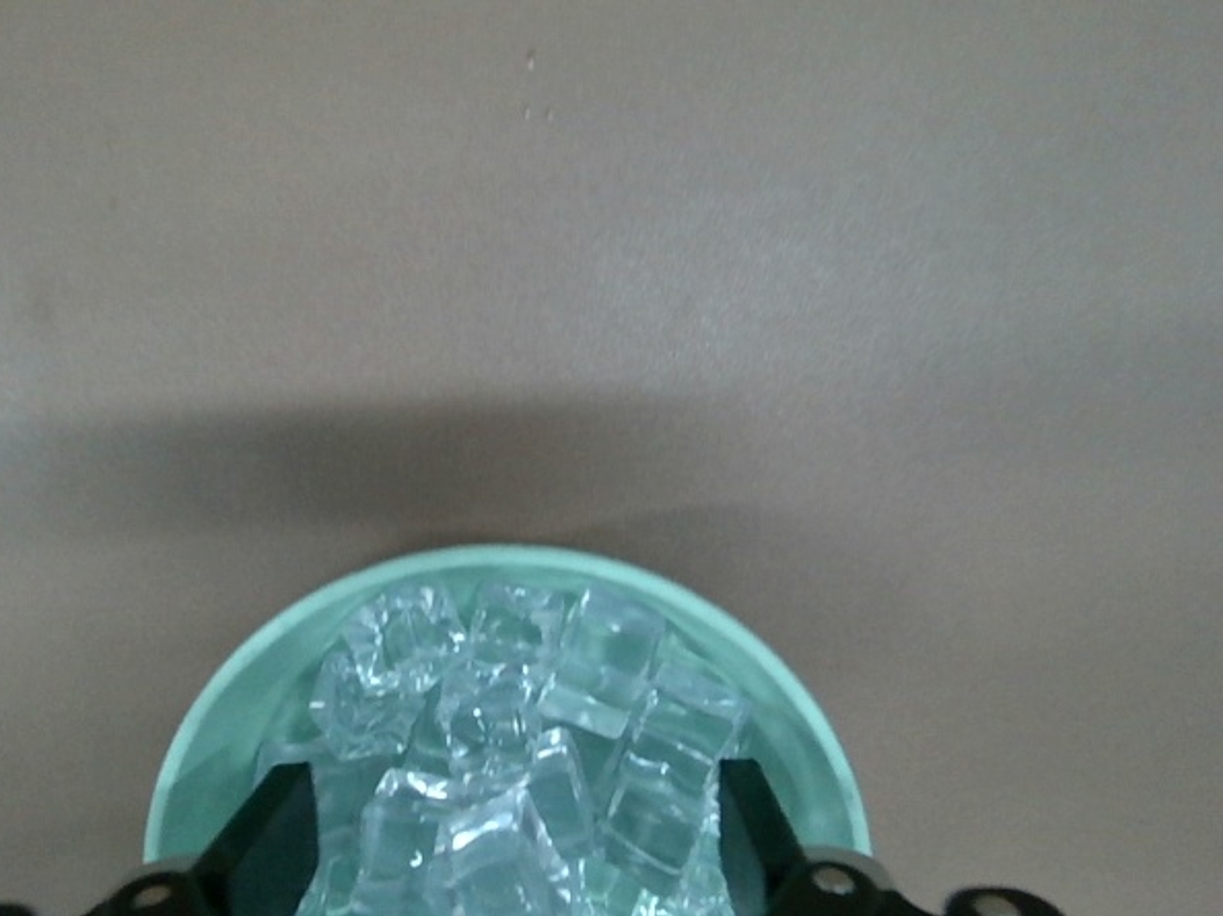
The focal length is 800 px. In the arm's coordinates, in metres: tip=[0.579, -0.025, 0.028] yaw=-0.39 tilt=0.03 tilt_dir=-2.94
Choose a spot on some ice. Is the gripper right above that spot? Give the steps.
Ice: pixel (526, 783)
Spot straight below the gripper: (520, 764)
Gap right in the image ≈ 0.002 m
Gap up in the image ≈ -0.005 m
Image right, in the arm's axes = (cos(yaw), sin(yaw)) = (cos(-0.39), sin(-0.39)) = (0.925, -0.380)
Image up, in the arm's axes = (-sin(yaw), cos(yaw)) = (0.380, 0.925)
Move = gap right · image right + gap up · image up = 0.002 · (0.925, -0.380) + (-0.005) · (0.380, 0.925) = (0.000, -0.005) m
Goal = tip + move = (0.579, -0.025) + (0.000, -0.005) = (0.579, -0.030) m
Distance to move = √(0.000² + (-0.005)²) = 0.005 m
Lined up (within 0.02 m)? 0.005 < 0.02, so yes
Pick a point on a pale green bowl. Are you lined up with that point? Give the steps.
Pale green bowl: pixel (526, 567)
Spot straight below the gripper: (520, 764)
Gap right in the image ≈ 0.004 m
Gap up in the image ≈ 0.048 m
Image right, in the arm's axes = (cos(yaw), sin(yaw)) = (cos(-0.39), sin(-0.39)) = (0.925, -0.380)
Image up, in the arm's axes = (-sin(yaw), cos(yaw)) = (0.380, 0.925)
Move = gap right · image right + gap up · image up = 0.004 · (0.925, -0.380) + 0.048 · (0.380, 0.925) = (0.022, 0.043) m
Goal = tip + move = (0.579, -0.025) + (0.022, 0.043) = (0.601, 0.018) m
Distance to move = √(0.022² + 0.043²) = 0.048 m
Lined up (within 0.02 m)? 0.048 ≥ 0.02, so no
